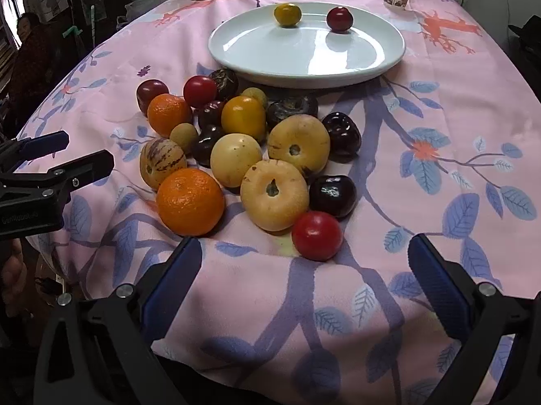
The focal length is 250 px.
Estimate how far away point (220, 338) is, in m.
0.10
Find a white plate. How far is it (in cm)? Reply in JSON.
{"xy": [306, 55], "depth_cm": 29.7}
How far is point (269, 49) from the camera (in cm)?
30.9
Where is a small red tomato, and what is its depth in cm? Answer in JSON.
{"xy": [317, 235], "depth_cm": 13.8}
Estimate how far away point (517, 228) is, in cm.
15.2
